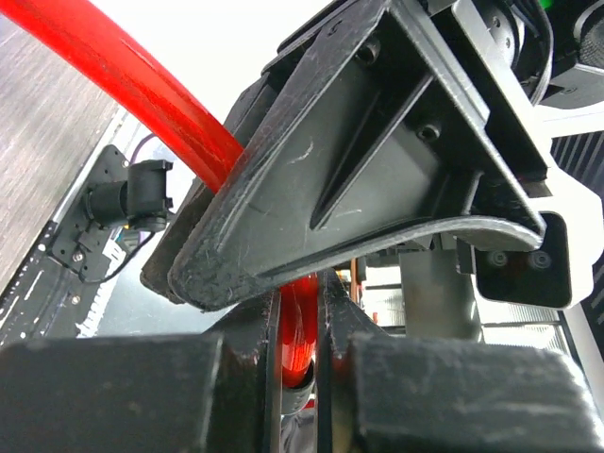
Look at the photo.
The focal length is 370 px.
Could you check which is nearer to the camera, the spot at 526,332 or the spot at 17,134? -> The spot at 17,134.
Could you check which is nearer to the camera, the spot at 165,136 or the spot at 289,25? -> The spot at 165,136.
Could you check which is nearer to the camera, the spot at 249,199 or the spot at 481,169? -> The spot at 249,199.
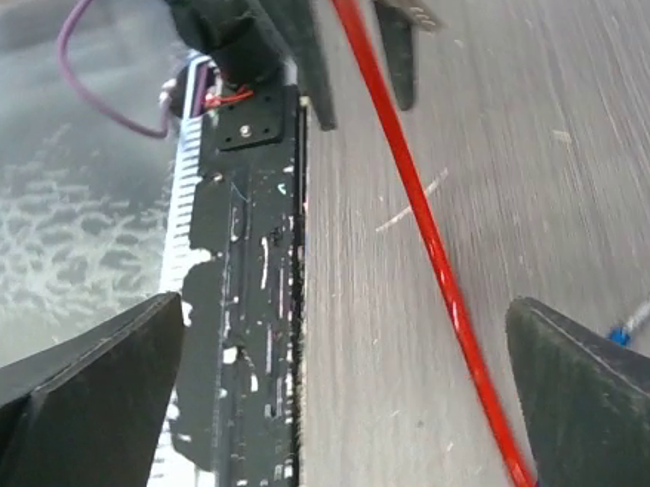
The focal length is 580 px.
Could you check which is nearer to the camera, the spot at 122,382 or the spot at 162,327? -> The spot at 122,382.
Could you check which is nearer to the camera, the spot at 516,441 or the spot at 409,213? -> The spot at 516,441.
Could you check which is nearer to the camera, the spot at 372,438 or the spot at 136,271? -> The spot at 372,438.
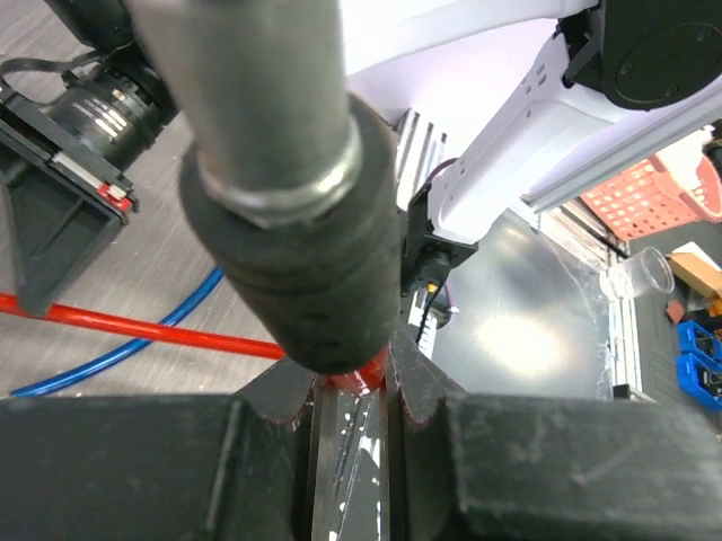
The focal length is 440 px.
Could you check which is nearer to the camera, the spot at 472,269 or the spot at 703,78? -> The spot at 703,78.
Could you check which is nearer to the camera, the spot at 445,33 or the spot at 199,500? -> The spot at 199,500.
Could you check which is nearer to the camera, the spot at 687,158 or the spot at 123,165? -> The spot at 123,165.
